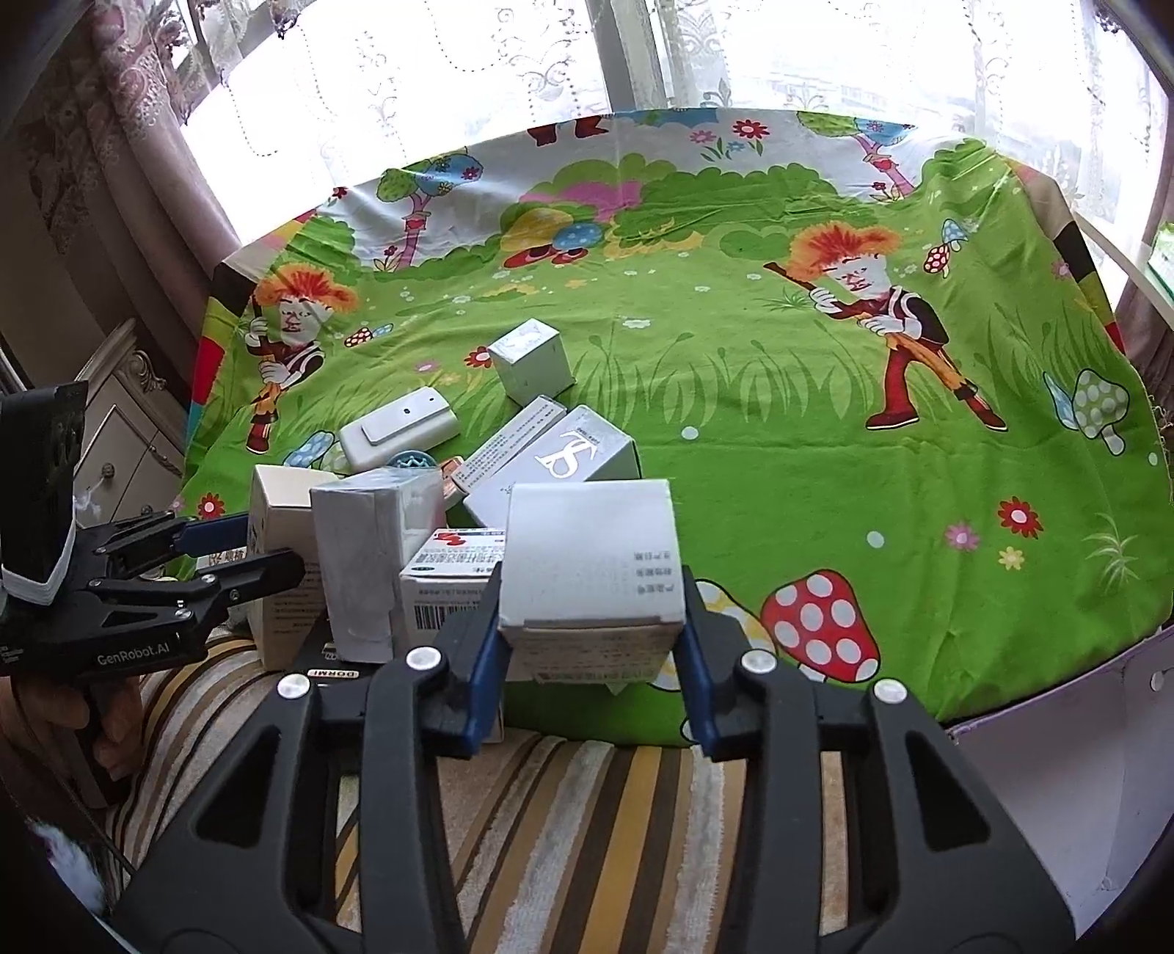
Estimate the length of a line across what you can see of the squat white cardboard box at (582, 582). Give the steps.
Real size ≈ 3.9 cm
Edges: (501, 585), (682, 580)
Apparent size = √((682 − 501)² + (585 − 580)²) = 181 px
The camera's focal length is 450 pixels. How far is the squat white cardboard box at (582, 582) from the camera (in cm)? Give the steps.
Depth = focal length × real size / apparent size = 450 × 3.9 / 181 = 9.7 cm
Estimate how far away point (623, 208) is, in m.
0.457
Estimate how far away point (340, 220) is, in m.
0.492
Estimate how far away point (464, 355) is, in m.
0.372
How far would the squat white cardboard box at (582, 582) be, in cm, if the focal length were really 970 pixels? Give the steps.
Depth = focal length × real size / apparent size = 970 × 3.9 / 181 = 20.9 cm
